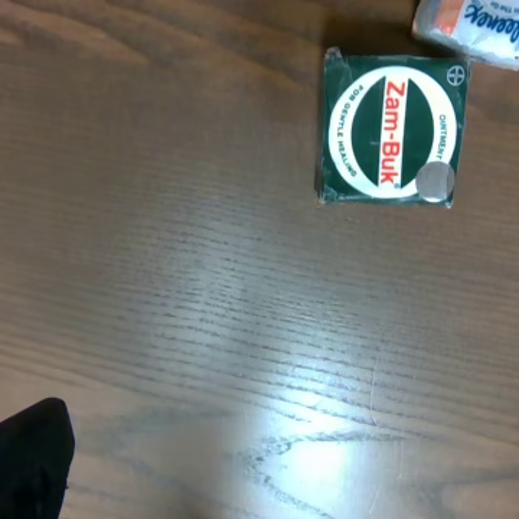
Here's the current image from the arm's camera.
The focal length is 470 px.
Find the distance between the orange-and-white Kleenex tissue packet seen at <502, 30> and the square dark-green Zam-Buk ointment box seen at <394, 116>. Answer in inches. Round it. Best guess: 2 inches.
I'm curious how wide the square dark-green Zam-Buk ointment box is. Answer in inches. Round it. Something like 2 inches.
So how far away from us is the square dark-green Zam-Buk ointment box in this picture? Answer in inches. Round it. 8 inches from the camera.
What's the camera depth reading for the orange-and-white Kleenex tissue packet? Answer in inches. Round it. I'd say 7 inches.
